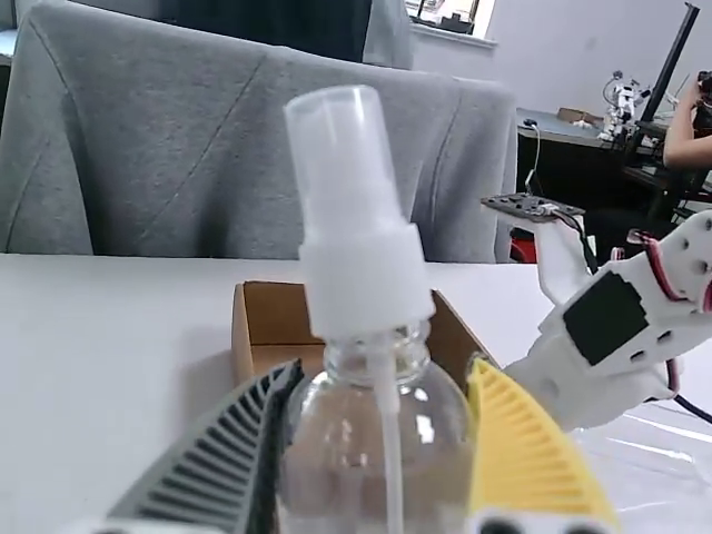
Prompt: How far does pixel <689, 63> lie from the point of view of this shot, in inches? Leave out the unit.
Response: 108.7

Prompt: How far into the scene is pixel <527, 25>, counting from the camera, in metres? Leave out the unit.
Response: 2.654

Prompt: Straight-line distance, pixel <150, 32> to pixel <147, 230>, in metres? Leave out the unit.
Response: 0.172

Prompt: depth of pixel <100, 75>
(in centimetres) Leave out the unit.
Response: 40.1

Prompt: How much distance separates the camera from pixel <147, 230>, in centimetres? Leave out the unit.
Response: 47.4

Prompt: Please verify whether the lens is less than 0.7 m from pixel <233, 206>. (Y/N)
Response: Y

